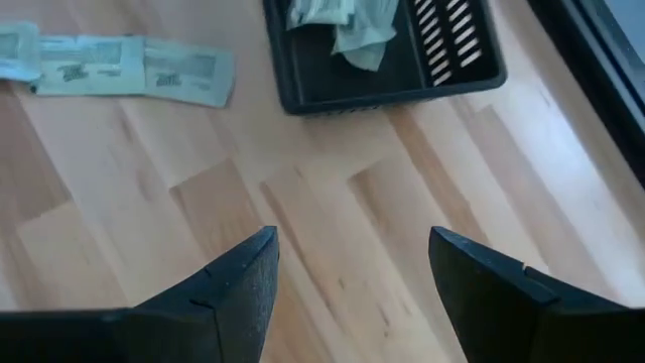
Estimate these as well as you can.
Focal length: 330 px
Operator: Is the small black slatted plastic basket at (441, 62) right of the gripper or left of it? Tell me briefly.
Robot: Hmm, right.
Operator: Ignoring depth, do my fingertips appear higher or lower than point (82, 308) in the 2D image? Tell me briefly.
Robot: In the 2D image, the fingertips appear higher than point (82, 308).
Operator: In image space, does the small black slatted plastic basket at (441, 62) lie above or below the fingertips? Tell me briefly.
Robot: In the frame, the small black slatted plastic basket at (441, 62) is above the fingertips.
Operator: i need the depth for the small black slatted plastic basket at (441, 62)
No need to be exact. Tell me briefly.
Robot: About 20 centimeters from the camera.
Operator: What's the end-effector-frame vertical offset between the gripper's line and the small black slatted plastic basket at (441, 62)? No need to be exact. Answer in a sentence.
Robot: Move 5 centimeters up.
